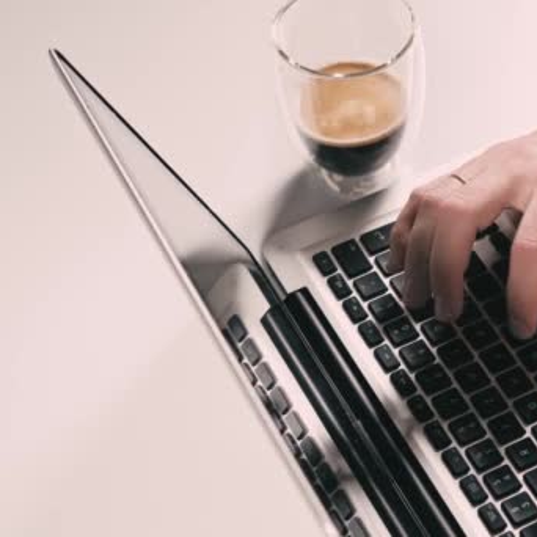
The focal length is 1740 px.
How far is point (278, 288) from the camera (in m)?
1.041
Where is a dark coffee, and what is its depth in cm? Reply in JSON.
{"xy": [352, 118], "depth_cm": 107.7}
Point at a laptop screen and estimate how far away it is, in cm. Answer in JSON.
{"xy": [162, 190], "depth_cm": 96.7}
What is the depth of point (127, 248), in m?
1.107
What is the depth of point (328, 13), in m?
1.100
